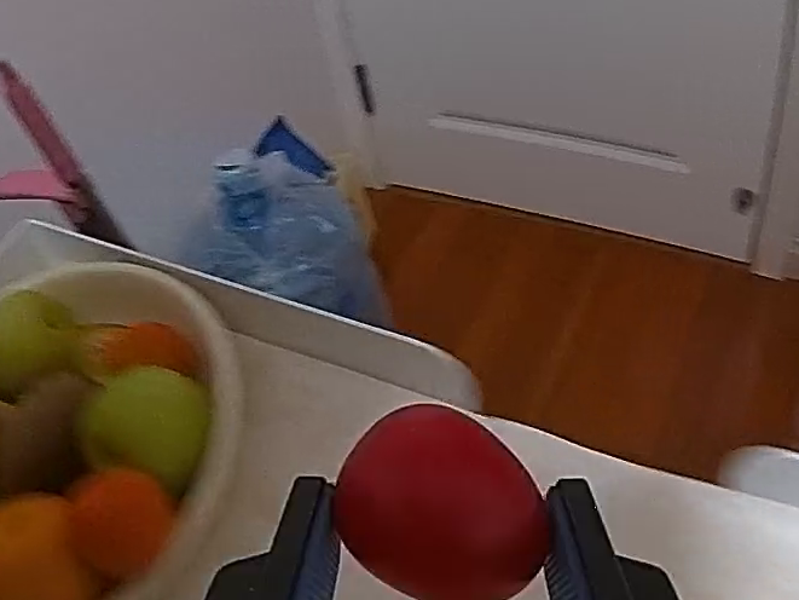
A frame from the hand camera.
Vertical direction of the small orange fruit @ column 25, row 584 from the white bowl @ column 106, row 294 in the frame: down
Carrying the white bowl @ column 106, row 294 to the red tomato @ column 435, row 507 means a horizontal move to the right in the frame.
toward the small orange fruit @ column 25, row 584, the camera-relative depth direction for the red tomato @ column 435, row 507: farther
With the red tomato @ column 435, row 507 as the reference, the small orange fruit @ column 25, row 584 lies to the left in the picture.
